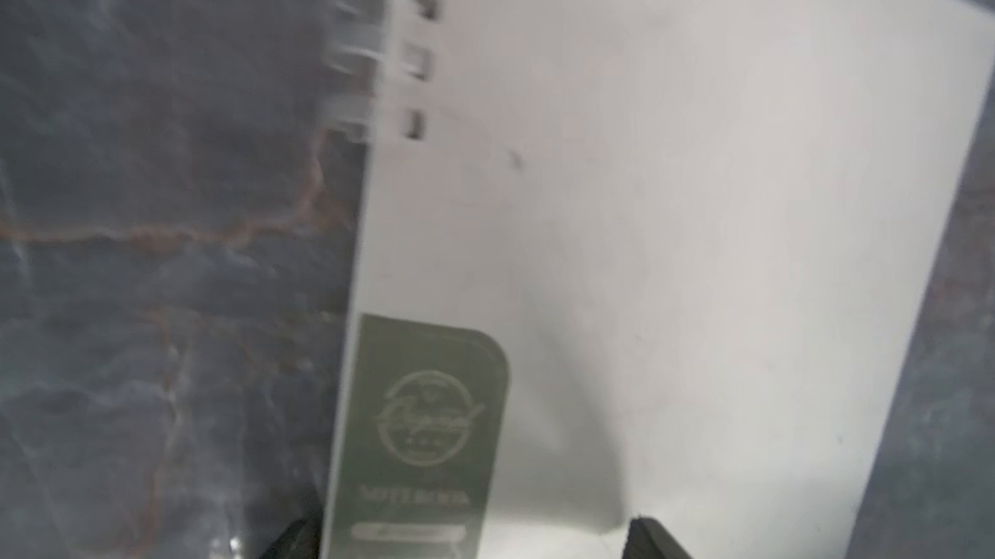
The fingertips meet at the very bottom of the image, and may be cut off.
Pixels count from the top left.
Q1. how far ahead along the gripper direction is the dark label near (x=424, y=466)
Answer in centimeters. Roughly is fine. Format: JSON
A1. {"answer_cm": 1}

